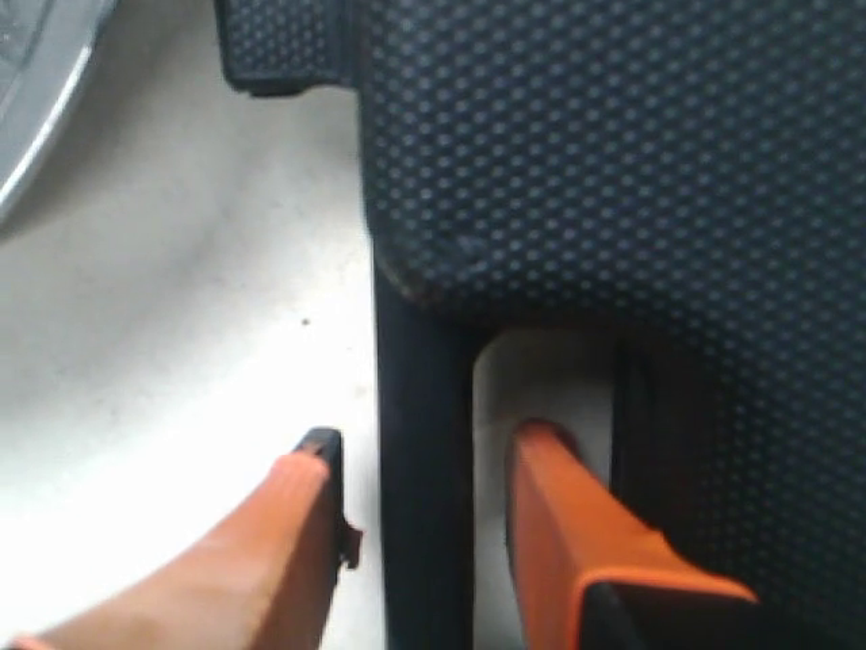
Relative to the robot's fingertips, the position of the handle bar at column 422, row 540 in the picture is lower.
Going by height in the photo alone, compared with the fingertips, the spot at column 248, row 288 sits higher.
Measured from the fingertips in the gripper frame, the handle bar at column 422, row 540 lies 0.1 centimetres left, 0.5 centimetres down and 1.1 centimetres back.
